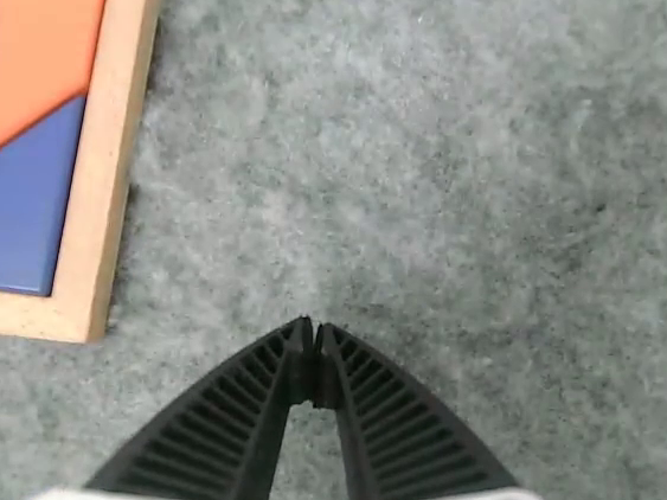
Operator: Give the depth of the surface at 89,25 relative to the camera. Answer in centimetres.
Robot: 13.4
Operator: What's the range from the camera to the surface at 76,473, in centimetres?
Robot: 13.3
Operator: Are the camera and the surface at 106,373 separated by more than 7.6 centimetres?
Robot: yes
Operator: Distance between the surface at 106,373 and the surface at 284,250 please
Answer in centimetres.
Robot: 5.4
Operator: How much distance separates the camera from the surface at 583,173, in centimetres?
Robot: 14.3
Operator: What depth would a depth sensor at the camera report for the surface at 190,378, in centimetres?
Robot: 13.6
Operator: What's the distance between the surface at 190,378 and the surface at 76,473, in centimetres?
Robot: 3.5
